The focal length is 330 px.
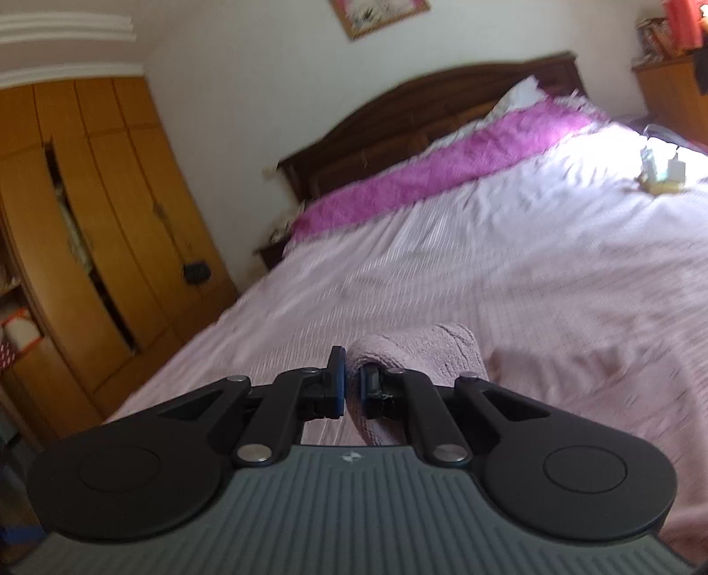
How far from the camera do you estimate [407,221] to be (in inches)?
46.05

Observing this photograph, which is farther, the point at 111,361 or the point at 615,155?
the point at 111,361

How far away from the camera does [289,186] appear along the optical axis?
2351mm

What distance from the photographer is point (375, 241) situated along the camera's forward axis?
1130 millimetres

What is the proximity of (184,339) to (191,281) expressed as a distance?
0.463m

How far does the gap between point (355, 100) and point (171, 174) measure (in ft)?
5.430

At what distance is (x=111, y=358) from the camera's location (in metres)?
1.626

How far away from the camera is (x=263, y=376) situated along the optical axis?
515 mm

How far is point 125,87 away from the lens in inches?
79.64

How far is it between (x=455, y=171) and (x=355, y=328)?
3.716 feet

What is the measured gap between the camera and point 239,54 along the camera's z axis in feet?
6.600

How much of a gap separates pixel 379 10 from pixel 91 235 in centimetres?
241.5

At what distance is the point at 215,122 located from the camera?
2.292m

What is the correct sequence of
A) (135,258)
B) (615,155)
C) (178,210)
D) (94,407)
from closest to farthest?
(615,155), (94,407), (135,258), (178,210)

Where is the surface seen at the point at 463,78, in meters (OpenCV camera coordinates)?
(0.689, -1.239, 1.706)

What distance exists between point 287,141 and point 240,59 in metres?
0.813

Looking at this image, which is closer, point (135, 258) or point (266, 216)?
point (135, 258)

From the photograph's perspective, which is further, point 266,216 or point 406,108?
point 266,216

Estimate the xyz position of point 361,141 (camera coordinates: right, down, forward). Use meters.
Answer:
(0.055, -0.891, 2.028)

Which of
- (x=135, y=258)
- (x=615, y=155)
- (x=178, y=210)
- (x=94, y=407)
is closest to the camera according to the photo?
(x=615, y=155)

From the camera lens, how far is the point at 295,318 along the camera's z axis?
0.732m

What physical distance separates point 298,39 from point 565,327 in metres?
2.426

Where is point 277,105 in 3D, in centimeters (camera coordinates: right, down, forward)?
(-54.2, -124.8, 212.7)
